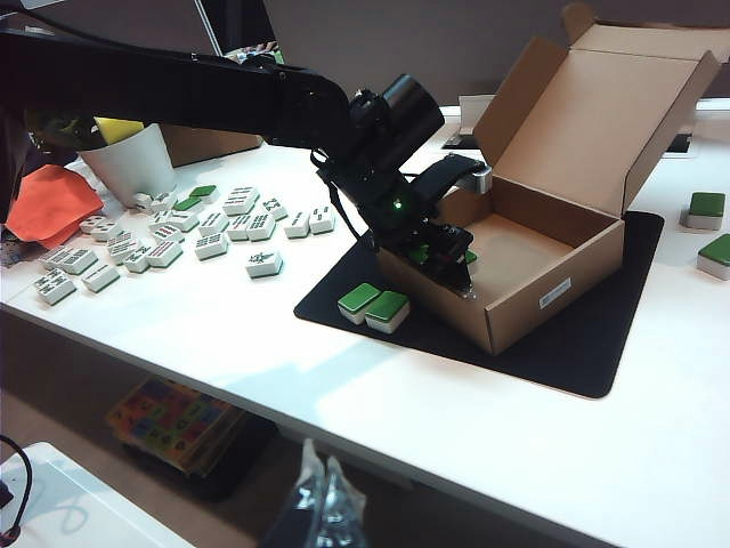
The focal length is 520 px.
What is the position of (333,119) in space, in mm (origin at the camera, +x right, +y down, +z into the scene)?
(-32, -128, 434)

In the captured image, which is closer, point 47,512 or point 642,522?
point 642,522

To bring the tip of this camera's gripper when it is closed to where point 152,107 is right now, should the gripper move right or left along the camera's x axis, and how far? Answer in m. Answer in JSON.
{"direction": "left", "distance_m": 0.153}

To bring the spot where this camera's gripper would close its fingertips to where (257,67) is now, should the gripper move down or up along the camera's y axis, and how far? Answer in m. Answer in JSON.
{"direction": "up", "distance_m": 0.198}

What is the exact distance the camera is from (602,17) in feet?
2.516

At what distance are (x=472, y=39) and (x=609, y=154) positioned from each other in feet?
1.405

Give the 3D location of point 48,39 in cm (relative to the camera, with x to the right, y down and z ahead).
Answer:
(-21.3, -15.4, 34.2)

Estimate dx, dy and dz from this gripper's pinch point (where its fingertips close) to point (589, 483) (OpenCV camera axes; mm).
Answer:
(171, 120, 293)

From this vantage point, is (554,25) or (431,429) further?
(554,25)

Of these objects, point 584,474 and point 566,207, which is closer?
point 584,474

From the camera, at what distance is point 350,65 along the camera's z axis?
3.449ft

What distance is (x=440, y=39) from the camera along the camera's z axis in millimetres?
916

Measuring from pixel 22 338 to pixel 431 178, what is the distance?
7.195 feet

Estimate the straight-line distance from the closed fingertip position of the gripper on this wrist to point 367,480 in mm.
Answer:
1272

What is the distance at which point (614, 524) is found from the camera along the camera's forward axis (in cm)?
36.1

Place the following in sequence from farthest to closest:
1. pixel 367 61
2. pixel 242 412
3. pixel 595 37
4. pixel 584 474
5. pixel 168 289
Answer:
pixel 242 412
pixel 367 61
pixel 168 289
pixel 595 37
pixel 584 474

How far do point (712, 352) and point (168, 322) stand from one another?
61.3 centimetres

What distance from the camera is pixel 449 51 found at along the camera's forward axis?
922mm

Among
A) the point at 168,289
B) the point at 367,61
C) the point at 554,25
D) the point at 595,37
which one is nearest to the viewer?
the point at 595,37

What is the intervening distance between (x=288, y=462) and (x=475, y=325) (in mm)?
1019

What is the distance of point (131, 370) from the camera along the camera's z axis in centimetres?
177.9

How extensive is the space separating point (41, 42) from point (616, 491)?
504 mm

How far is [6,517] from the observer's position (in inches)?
19.26

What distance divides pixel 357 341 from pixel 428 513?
776 mm

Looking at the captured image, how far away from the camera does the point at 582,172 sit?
580 millimetres

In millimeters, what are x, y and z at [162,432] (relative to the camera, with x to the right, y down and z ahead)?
(-524, 400, 1306)

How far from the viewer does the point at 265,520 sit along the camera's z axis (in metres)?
1.239
